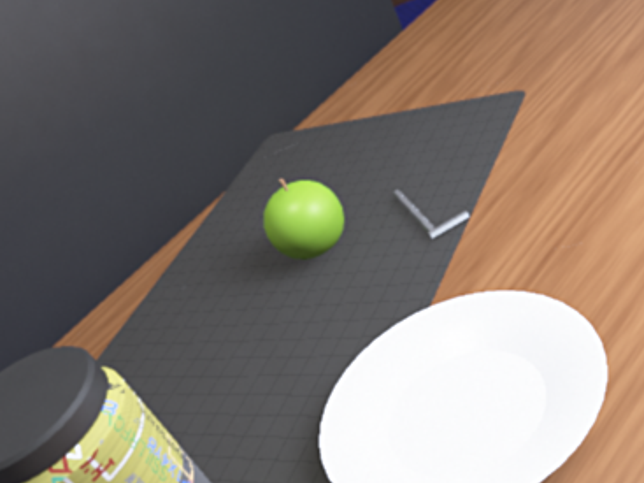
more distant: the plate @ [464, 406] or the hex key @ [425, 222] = The hex key
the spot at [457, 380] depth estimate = 0.489 m
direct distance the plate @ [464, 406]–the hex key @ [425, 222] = 0.200 m
